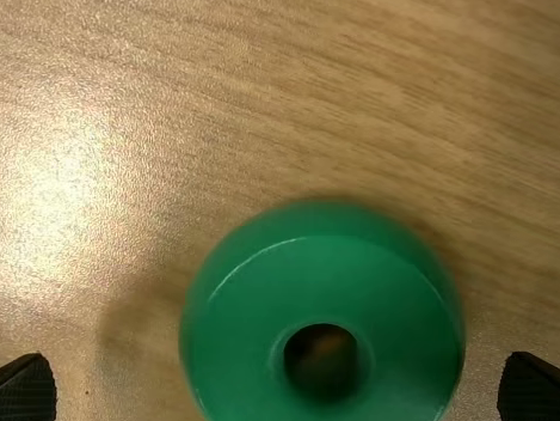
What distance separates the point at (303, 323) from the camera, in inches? 3.4
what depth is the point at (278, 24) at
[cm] 9.4
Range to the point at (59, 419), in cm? 11.3
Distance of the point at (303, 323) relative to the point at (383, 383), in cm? 1.9
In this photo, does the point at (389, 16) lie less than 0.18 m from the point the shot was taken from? Yes.
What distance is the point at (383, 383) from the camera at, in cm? 8.8
